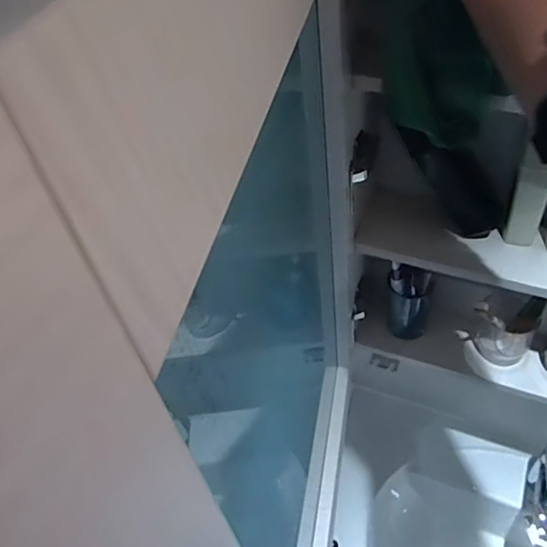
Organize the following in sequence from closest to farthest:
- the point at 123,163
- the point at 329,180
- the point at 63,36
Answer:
the point at 63,36 → the point at 123,163 → the point at 329,180

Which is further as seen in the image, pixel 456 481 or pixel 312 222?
pixel 456 481

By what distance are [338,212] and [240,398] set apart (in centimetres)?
63.2

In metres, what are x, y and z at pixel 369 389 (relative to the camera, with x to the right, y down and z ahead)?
(0.209, 0.248, 1.139)

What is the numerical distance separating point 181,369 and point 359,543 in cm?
45.6

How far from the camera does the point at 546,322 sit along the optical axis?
2.531 feet

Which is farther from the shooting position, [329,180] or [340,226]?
[340,226]

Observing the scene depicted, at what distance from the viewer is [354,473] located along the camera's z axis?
1.046m

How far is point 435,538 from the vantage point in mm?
1077

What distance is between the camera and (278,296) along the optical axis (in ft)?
2.653

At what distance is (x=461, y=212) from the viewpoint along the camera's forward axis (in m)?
0.659

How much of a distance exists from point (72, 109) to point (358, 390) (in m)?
1.107

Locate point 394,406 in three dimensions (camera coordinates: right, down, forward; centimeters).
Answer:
(26.4, 28.7, 113.8)

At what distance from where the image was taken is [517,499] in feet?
3.283

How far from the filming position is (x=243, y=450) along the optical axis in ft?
3.475

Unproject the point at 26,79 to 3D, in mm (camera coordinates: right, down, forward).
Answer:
(-36, -29, 79)

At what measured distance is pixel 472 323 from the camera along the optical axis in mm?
797

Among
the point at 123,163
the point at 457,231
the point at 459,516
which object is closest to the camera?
the point at 123,163

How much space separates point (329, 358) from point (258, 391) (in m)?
0.370

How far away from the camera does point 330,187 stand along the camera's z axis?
0.511m

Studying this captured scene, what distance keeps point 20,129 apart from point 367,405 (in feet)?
3.692

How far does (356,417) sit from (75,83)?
1110 millimetres

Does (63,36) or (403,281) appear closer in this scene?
(63,36)
